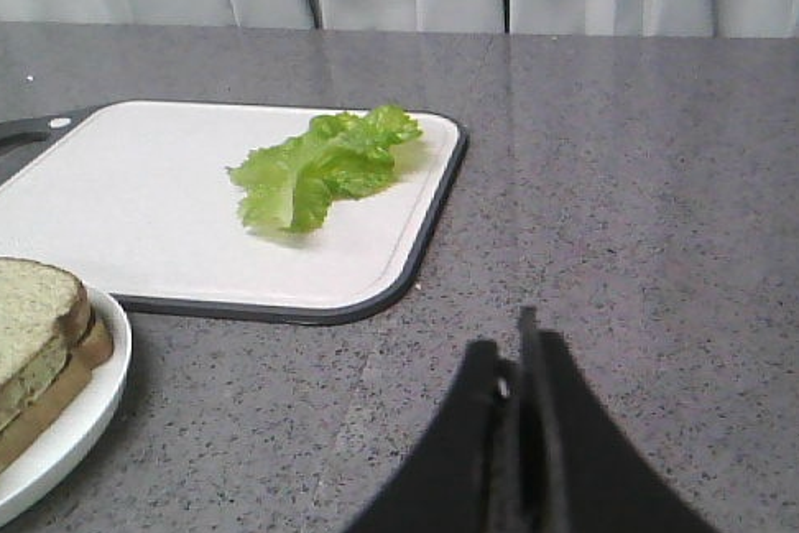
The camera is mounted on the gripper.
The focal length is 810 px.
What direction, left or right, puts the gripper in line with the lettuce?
left

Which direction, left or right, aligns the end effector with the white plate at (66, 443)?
left

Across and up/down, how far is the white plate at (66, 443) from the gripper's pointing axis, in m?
left: 0.20 m, down: 0.17 m

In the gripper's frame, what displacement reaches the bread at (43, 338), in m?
left: 0.22 m, down: 0.13 m, forward: 0.23 m

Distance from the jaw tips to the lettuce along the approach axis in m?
0.39 m

